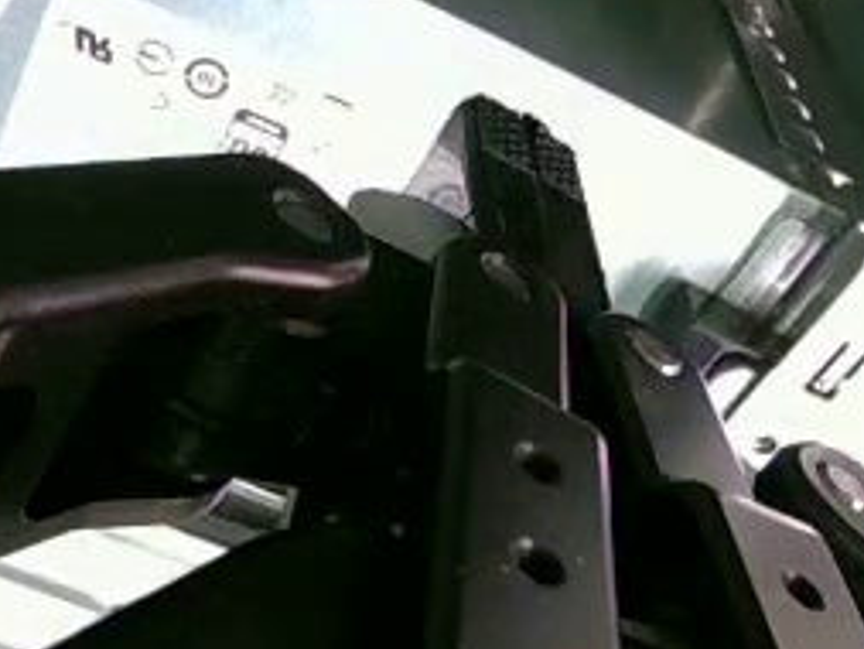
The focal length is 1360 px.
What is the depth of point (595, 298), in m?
0.135
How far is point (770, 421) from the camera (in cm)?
21.5
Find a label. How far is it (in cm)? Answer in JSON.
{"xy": [124, 80], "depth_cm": 20.2}
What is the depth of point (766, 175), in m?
0.207
